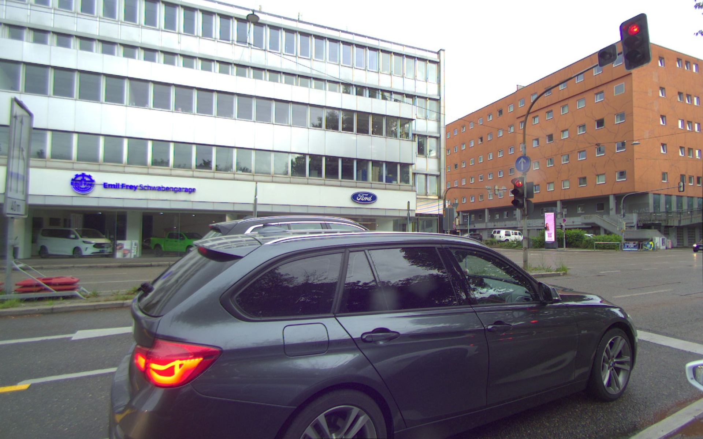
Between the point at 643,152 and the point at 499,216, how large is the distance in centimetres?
2794

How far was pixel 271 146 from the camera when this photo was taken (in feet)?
81.4

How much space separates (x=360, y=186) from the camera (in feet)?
89.2

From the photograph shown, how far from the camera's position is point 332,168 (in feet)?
110

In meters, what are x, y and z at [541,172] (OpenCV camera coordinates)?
(32.27, -8.18, 62.00)

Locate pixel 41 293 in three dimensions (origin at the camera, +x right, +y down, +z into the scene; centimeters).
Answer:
(-571, 125, 659)

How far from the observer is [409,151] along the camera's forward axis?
2888 centimetres

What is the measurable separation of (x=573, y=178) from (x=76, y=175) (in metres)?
62.1

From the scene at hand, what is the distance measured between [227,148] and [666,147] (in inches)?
2391

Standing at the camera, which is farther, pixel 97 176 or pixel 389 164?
pixel 389 164

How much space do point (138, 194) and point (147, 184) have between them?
778mm

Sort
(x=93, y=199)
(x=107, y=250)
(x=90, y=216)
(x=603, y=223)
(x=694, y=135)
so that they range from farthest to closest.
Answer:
(x=694, y=135) → (x=603, y=223) → (x=90, y=216) → (x=107, y=250) → (x=93, y=199)

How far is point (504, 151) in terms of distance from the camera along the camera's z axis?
69965 millimetres

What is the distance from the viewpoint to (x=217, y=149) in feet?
87.9

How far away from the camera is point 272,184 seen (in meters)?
24.7

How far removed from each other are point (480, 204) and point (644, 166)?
29.6m

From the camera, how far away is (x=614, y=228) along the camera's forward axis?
158 feet

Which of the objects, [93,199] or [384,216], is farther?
[384,216]

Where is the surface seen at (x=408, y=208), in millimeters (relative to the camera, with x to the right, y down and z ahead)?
(4289, -1049, 28775)

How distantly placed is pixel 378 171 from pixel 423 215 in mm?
7864

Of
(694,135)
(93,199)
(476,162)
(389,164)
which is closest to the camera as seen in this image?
(93,199)

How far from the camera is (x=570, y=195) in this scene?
57.8 metres

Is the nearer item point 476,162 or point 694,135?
point 694,135
